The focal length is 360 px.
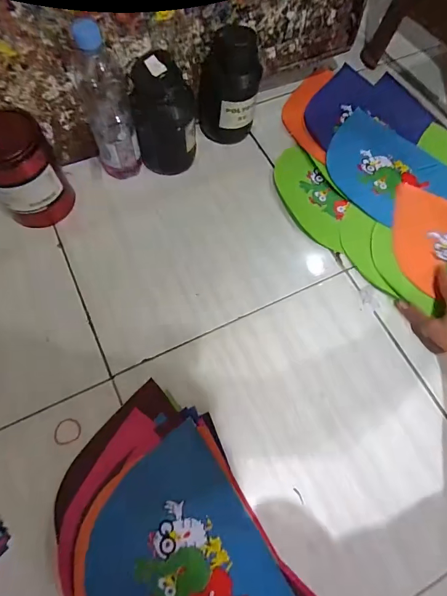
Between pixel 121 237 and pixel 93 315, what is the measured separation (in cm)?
13.8

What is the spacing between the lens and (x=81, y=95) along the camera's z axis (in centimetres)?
54.0

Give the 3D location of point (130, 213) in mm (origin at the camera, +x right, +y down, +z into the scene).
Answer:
(-159, -144, 615)

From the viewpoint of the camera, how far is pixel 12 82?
19.55 inches

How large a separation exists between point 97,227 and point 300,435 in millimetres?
454

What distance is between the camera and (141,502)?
1.459ft

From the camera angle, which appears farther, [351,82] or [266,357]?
[351,82]

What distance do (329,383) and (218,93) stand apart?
0.507 metres

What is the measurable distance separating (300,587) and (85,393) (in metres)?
0.353

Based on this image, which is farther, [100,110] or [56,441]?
[100,110]

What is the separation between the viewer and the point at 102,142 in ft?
1.945

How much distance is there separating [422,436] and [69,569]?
46.9 cm

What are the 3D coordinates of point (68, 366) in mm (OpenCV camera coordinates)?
(-222, 98, 519)

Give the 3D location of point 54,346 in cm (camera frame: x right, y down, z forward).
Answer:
(-24.6, 7.1, 52.7)

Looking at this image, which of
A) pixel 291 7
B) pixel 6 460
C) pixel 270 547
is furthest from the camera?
pixel 291 7

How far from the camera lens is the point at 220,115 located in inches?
24.58

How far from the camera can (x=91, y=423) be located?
19.36 inches

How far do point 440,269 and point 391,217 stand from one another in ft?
0.388

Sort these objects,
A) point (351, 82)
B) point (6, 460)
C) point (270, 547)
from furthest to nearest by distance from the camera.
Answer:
point (351, 82)
point (6, 460)
point (270, 547)

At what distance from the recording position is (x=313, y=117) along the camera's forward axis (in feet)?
2.409

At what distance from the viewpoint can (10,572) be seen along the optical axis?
42.5 cm

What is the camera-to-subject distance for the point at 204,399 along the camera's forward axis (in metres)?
0.499

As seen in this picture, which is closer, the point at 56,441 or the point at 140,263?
the point at 56,441
